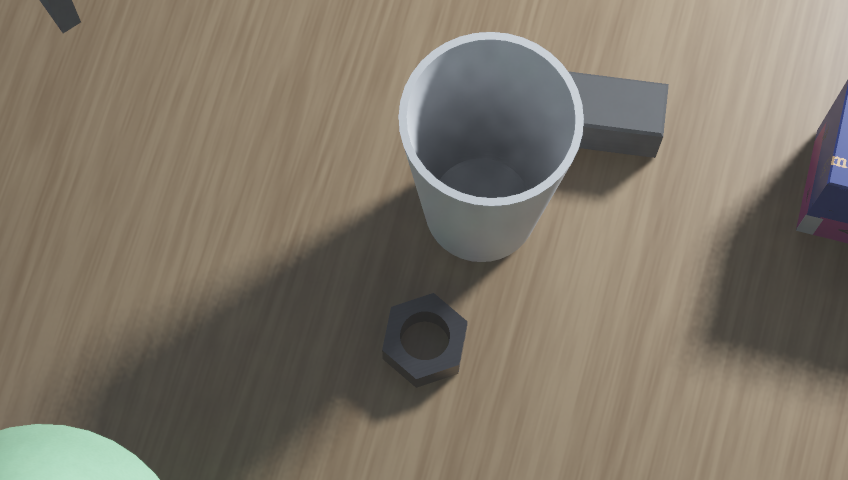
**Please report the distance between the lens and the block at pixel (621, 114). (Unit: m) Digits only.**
0.783

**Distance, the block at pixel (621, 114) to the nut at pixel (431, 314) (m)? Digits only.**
0.115

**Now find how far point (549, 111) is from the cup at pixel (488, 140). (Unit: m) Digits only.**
0.061

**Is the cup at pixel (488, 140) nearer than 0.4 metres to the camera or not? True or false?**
False.

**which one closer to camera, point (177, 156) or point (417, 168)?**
point (417, 168)

